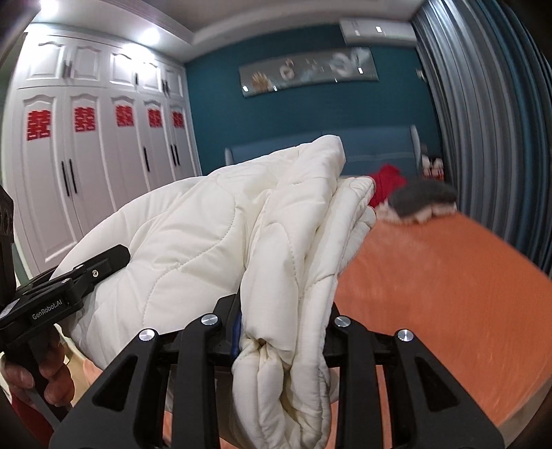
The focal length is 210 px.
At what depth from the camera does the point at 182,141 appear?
196.5 cm

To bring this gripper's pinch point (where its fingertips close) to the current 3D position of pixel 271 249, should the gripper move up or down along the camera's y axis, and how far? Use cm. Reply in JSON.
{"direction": "up", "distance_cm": 2.4}

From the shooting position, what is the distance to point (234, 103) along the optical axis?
1.944 metres

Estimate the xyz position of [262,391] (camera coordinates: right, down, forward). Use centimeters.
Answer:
(-0.5, 6.3, 6.2)

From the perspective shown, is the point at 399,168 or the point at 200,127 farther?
the point at 200,127

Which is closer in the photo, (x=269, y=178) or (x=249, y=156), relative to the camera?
(x=269, y=178)

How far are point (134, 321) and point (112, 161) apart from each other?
1570mm

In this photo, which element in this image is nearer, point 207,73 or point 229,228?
point 229,228

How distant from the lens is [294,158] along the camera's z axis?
0.604 feet

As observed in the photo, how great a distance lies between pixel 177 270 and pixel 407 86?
2393 mm

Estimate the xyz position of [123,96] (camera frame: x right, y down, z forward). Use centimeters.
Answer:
(-122.3, -103.3, 114.5)

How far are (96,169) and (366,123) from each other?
2.241m

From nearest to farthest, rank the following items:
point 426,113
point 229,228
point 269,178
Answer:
point 229,228, point 269,178, point 426,113

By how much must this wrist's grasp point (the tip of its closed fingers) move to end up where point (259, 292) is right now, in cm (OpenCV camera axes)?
(-0.8, -0.7, -4.0)

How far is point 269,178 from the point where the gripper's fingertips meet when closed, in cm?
8.5

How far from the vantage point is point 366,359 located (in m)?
0.056

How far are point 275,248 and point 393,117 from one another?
2164 millimetres

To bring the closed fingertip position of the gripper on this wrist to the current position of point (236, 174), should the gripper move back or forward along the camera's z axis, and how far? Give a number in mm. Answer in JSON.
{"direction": "forward", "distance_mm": 48}

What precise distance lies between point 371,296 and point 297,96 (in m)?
1.893

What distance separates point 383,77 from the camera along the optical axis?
150.8 cm

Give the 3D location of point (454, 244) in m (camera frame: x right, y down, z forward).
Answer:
(0.812, 0.086, 0.704)

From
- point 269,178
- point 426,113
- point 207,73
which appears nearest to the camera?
point 269,178

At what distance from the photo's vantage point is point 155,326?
93mm

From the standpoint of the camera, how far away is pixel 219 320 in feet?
0.267

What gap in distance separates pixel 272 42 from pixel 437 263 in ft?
7.893

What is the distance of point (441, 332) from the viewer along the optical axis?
358 mm

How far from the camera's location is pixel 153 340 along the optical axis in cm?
6.4
